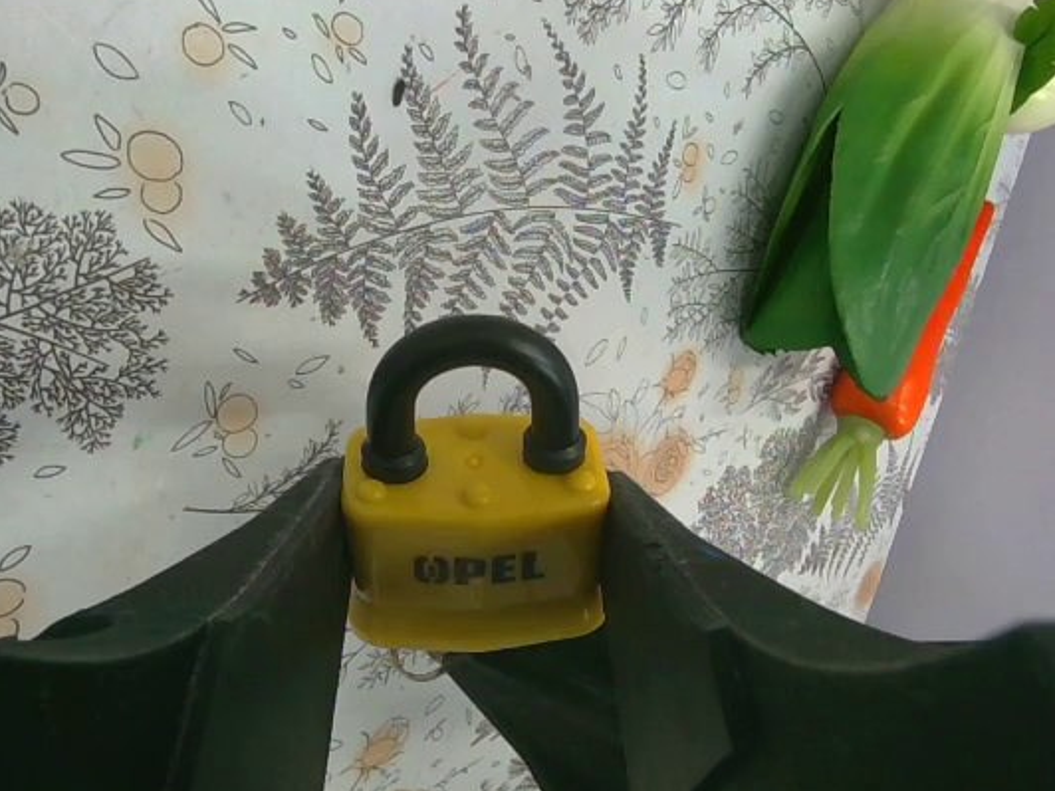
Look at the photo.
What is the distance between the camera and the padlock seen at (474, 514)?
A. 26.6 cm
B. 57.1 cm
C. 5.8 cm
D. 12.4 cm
D
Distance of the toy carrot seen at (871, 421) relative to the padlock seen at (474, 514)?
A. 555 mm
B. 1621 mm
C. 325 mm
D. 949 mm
C
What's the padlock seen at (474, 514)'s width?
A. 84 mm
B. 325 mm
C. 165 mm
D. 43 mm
D
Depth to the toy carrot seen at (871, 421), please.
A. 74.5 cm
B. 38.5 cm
B
